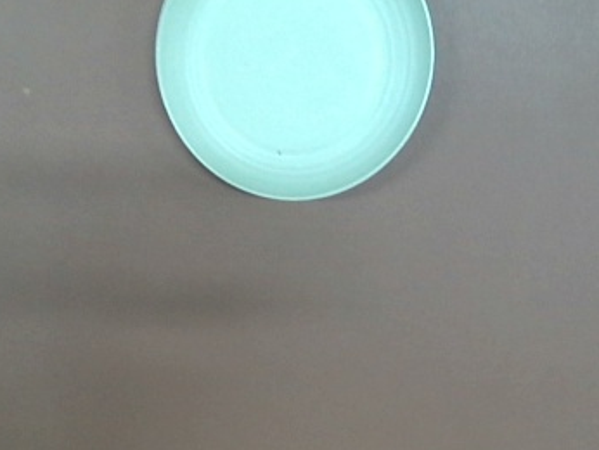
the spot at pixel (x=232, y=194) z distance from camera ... 61 cm
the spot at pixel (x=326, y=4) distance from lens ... 57 cm
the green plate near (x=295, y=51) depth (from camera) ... 58 cm
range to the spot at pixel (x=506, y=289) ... 62 cm
